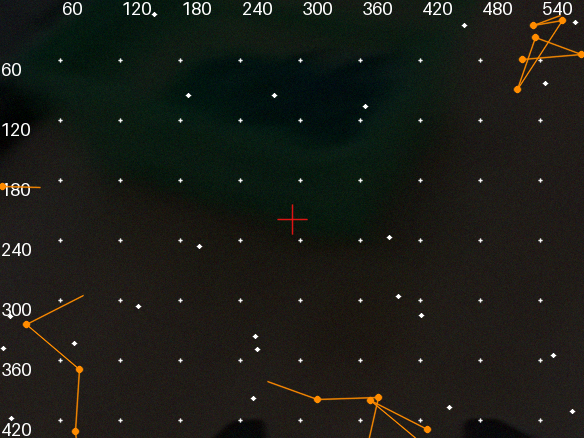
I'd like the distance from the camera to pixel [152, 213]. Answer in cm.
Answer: Approx. 36.7 cm.
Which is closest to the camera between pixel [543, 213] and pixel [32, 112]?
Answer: Pixel [543, 213].
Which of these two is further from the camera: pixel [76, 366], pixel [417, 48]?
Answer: Pixel [417, 48].
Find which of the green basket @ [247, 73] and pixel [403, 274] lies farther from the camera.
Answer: The green basket @ [247, 73].
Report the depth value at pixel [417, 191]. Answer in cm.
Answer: Approx. 35.6 cm.
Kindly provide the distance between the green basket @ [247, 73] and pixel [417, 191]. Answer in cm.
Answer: Approx. 10.2 cm.
